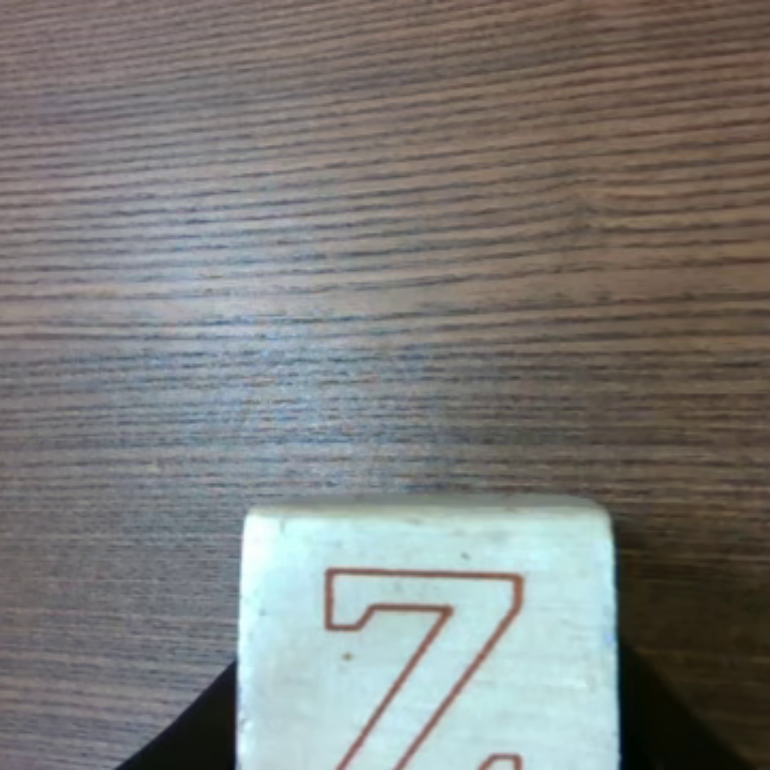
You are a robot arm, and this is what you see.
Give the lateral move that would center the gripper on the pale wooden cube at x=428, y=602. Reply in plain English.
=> Maybe 0.001 metres to the left.
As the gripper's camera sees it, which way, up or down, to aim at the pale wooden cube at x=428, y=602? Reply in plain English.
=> The gripper should go up.
